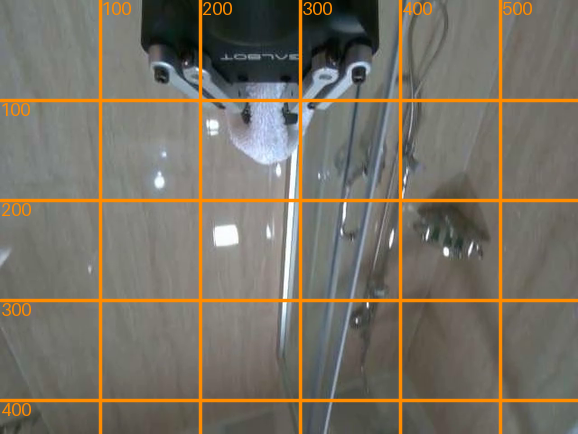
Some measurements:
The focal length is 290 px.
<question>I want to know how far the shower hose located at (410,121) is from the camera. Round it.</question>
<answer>1.05 m, roughly.</answer>
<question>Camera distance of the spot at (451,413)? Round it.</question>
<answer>About 1.41 m.</answer>
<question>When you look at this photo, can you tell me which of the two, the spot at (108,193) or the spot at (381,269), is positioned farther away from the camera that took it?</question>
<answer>Probably the spot at (381,269).</answer>
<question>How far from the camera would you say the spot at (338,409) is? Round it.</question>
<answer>Its depth is about 1.54 m.</answer>
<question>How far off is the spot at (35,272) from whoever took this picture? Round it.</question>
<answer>The camera is 0.92 m from the spot at (35,272).</answer>
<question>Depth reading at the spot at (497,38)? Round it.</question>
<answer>Roughly 1.01 m from the viewpoint.</answer>
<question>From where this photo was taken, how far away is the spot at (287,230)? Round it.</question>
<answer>1.08 m or so.</answer>
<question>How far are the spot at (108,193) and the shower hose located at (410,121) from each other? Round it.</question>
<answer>About 1.03 m apart.</answer>
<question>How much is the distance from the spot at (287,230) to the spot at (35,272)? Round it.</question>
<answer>About 0.83 m.</answer>
